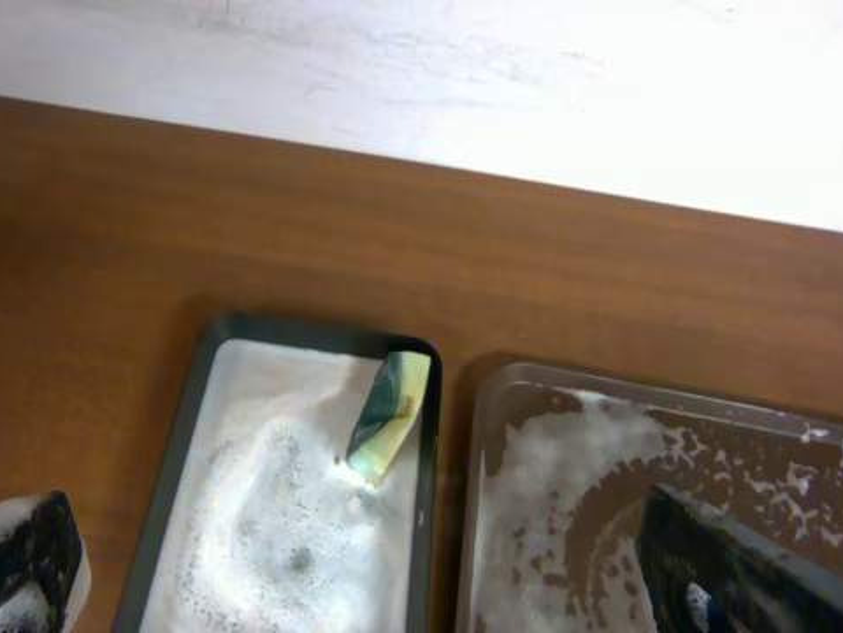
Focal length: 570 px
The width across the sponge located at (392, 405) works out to 37 millimeters.
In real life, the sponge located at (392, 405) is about 96 millimeters long.
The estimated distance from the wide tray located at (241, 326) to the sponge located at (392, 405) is 143 millimeters.
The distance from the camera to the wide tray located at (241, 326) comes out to 464 millimeters.
